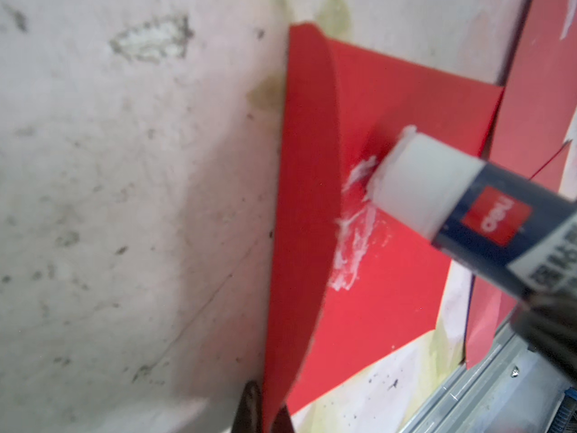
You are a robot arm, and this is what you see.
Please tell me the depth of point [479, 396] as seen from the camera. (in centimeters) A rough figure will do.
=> Depth: 25 cm.
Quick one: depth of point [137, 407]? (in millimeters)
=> That's 71 mm.
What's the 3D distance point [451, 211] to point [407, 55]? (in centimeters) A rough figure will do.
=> Approximately 5 cm.
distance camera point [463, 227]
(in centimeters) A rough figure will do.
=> 8 cm or so.
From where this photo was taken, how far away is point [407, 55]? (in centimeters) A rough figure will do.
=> It's about 10 cm away.
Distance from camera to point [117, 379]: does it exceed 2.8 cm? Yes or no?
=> yes
